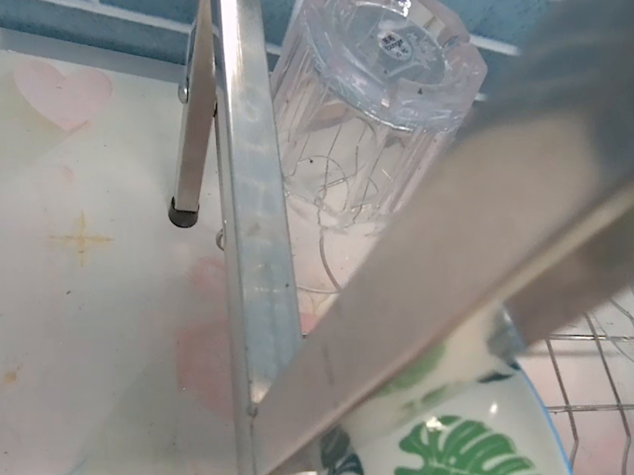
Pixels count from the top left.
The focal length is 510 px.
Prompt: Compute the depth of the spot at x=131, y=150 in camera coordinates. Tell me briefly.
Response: That's 11.9 inches.

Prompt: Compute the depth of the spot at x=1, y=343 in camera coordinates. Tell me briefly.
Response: That's 8.7 inches.

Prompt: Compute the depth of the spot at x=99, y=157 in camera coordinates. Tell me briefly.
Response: That's 11.5 inches.

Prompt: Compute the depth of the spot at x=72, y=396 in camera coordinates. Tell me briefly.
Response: That's 8.6 inches.

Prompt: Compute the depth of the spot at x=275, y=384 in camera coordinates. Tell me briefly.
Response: That's 3.0 inches.

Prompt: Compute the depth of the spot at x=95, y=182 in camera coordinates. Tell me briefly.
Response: That's 11.1 inches.

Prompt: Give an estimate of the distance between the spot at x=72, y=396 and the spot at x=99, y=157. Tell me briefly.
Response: Best guess: 5.2 inches.

